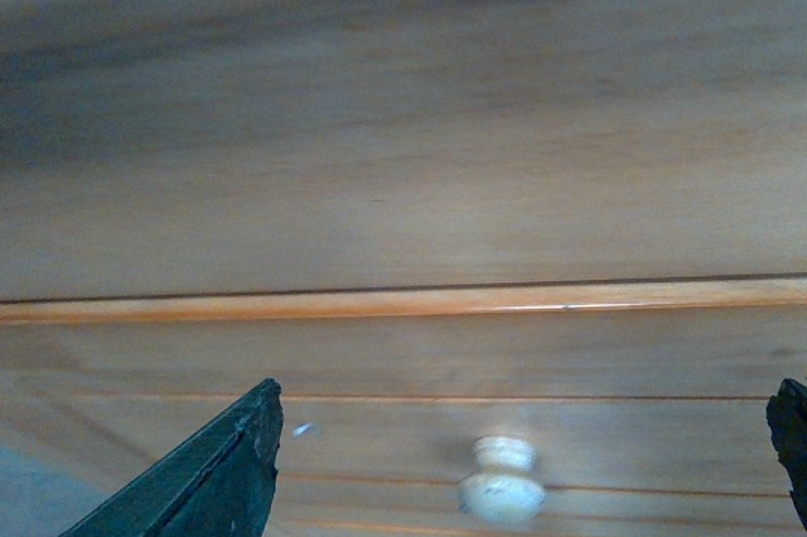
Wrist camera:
### Is the knob near <500, 492> more than 4 cm wide, edge to edge? Reply YES or NO.
NO.

### distance camera the knob near <500, 492>
15.9 cm.

